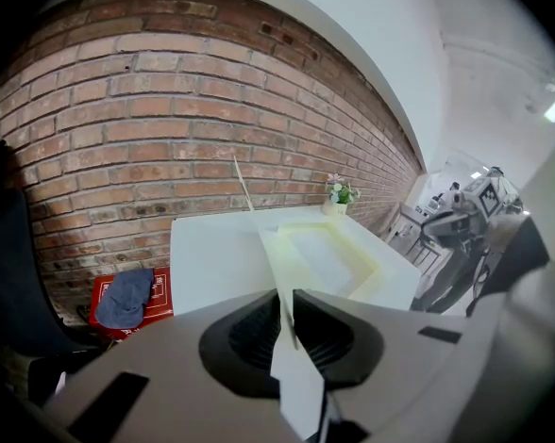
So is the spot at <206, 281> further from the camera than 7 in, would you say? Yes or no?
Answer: yes
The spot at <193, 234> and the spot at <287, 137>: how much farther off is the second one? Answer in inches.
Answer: 3.4 in
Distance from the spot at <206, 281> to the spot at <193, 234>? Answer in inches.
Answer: 6.7 in
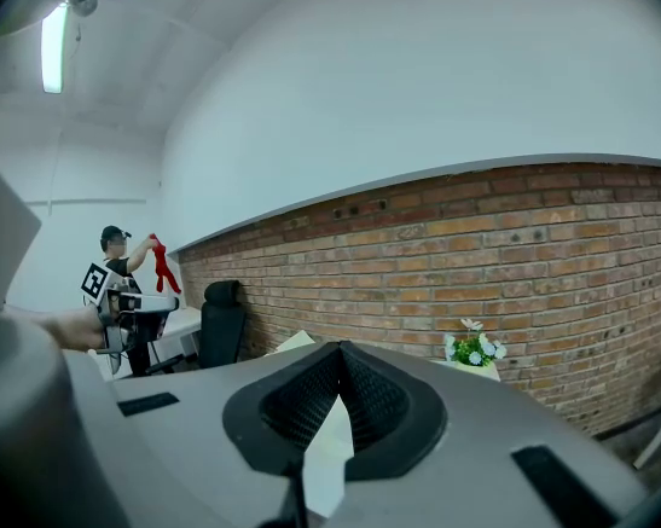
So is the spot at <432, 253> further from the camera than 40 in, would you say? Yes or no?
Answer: no
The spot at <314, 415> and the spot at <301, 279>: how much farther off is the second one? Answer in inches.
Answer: 33.0 in
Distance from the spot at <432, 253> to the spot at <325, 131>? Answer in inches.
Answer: 23.0 in
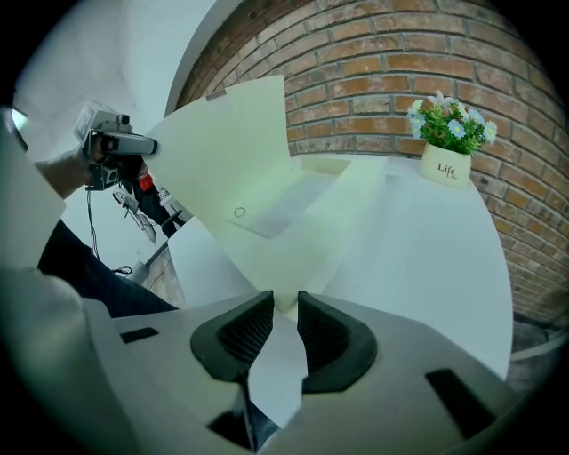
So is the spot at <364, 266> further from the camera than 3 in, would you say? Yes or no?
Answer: yes
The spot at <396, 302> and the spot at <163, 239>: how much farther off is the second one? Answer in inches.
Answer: 66.0 in
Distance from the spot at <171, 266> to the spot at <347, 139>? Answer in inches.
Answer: 93.7 in
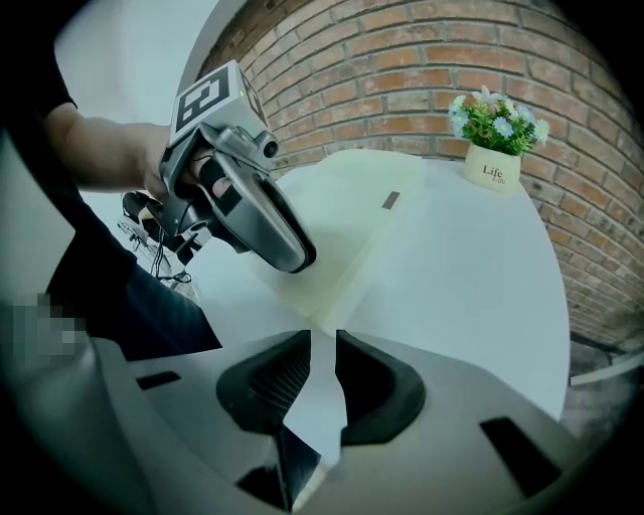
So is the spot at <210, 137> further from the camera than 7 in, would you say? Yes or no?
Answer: no
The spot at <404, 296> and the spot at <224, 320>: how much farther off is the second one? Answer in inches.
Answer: 2.2 in
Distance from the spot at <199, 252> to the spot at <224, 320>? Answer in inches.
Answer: 13.7 in
